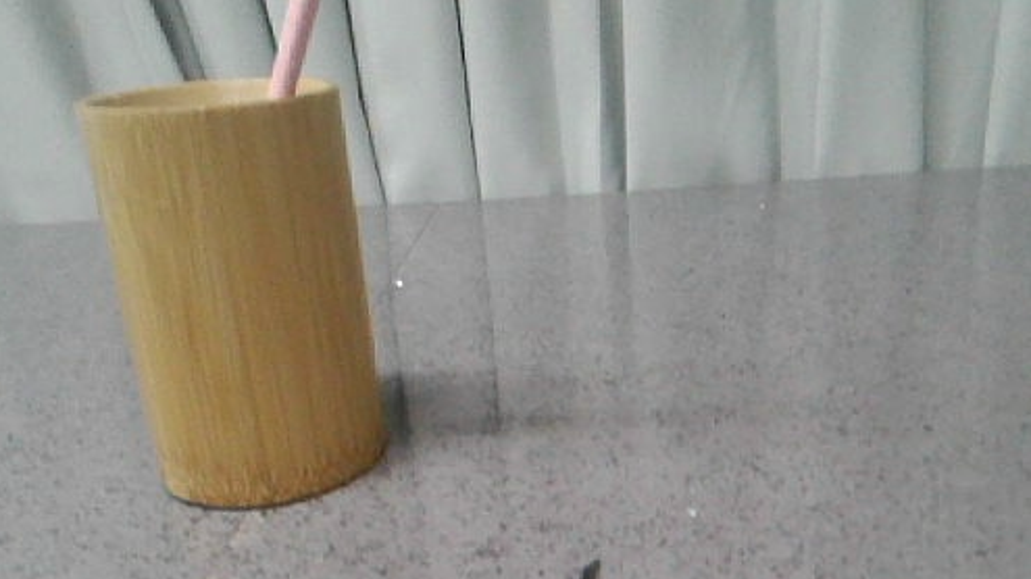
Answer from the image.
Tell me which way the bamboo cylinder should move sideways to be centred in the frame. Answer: Right
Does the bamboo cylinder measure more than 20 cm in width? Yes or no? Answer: No
